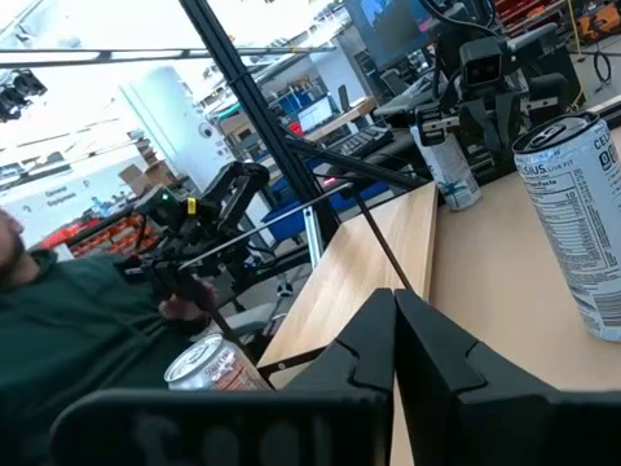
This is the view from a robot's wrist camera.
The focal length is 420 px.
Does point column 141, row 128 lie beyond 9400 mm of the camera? Nope.
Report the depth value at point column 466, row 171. 606 mm.
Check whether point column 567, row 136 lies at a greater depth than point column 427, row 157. Nope.
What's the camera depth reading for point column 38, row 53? 3761 mm.
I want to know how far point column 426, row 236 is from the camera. 502 mm.
